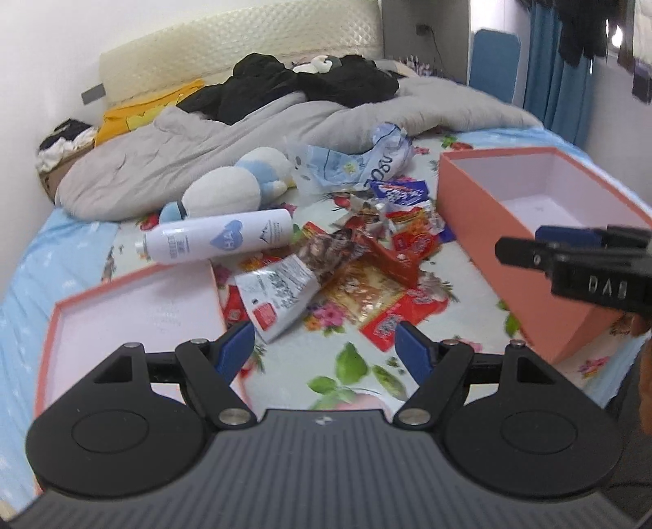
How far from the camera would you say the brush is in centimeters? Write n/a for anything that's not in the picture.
n/a
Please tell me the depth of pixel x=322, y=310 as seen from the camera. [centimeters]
37.9
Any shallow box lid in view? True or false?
True.
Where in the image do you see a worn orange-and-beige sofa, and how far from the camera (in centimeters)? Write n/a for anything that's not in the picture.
n/a
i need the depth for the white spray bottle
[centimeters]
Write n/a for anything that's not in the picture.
39.8
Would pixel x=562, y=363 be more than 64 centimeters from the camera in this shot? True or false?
False.
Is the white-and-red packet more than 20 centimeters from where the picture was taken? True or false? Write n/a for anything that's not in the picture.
True.
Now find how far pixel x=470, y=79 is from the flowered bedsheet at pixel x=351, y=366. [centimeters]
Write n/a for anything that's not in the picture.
201.9
